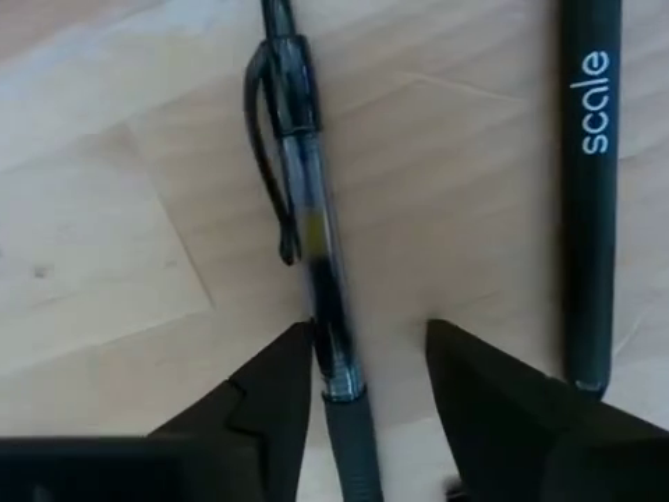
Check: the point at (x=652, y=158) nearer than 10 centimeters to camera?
Yes.
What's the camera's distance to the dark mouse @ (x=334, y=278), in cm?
Not in this picture.
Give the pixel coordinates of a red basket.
Not in this picture.
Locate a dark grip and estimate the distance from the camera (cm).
(x=354, y=444), 9.6 centimeters
